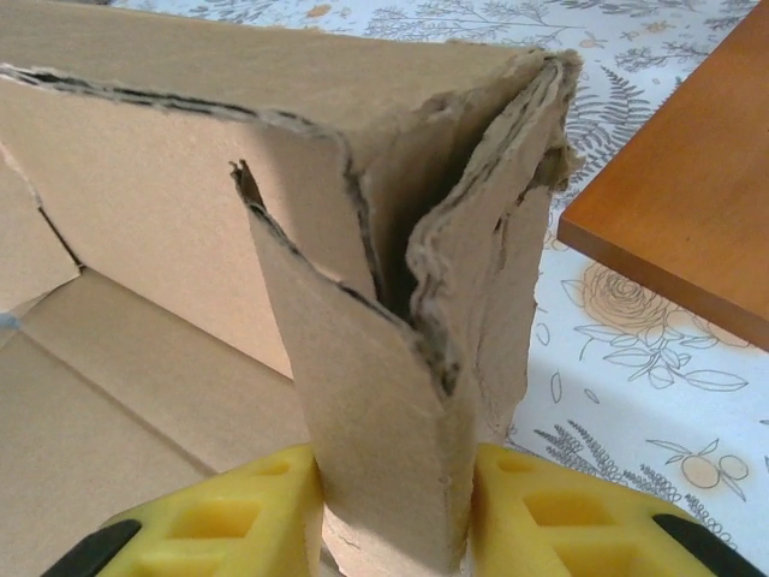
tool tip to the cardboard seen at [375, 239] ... 0.054 m
